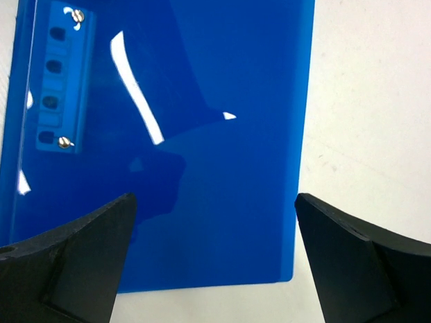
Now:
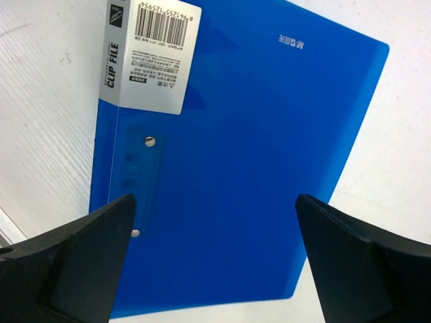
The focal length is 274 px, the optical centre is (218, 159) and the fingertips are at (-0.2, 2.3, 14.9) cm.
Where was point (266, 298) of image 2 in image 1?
[261, 281]
